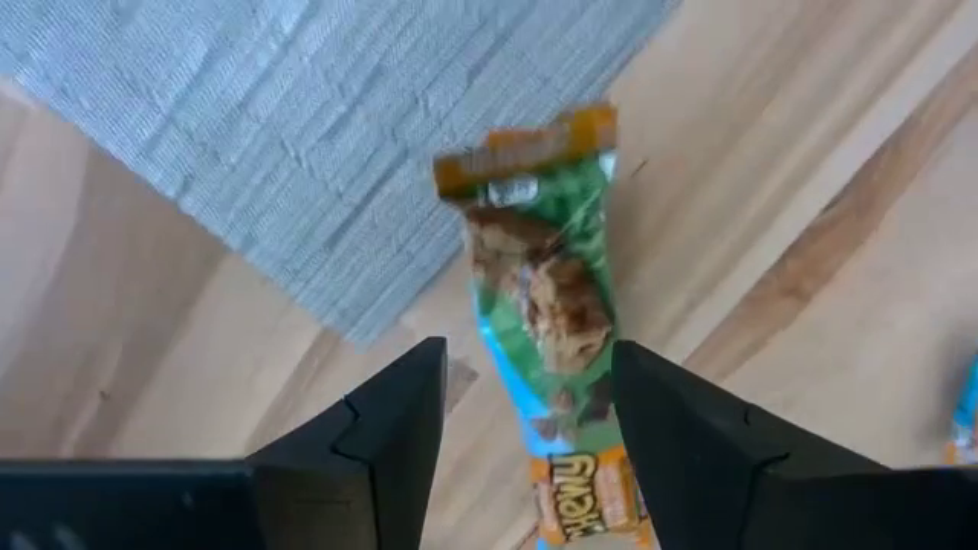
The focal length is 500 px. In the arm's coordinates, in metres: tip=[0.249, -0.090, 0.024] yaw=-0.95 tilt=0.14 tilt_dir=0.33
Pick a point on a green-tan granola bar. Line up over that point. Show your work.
Green-tan granola bar: at (538, 275)
Spot straight below the gripper: (536, 361)
Gap right in the picture ~ 0.000 m
Gap up in the picture ~ 0.021 m
Picture right, in the arm's axes = (cos(yaw), sin(yaw)) = (cos(-0.95), sin(-0.95)) = (0.582, -0.813)
Picture up, in the arm's axes = (-sin(yaw), cos(yaw)) = (0.813, 0.582)
Move = gap right * picture right + gap up * picture up = 0.000 * (0.582, -0.813) + 0.021 * (0.813, 0.582) = (0.017, 0.012) m
Goal = tip + move = (0.249, -0.090) + (0.017, 0.012) = (0.266, -0.078) m
Distance to move = sqrt(0.017**2 + 0.012**2) = 0.021 m
Lined up to begin with (within 0.02 m)? 0.021 >= 0.02, so no
